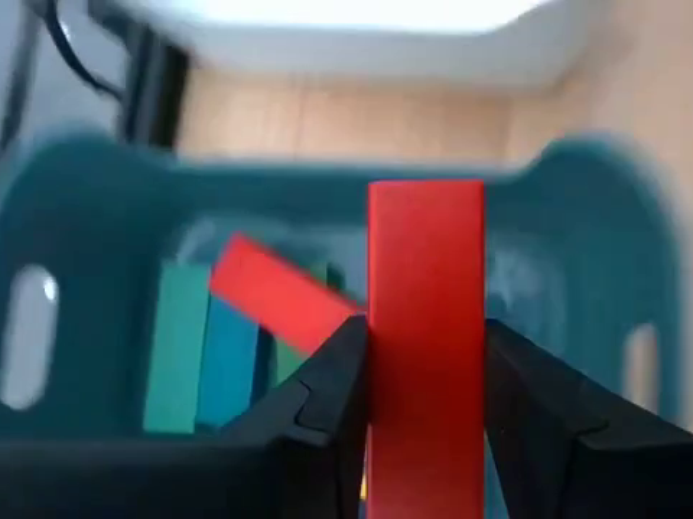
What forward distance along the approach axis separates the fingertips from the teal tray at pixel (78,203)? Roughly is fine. 7 centimeters.
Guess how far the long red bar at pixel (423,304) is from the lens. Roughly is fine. 9 centimeters.
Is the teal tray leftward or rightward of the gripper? Left.
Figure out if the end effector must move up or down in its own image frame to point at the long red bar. Up.
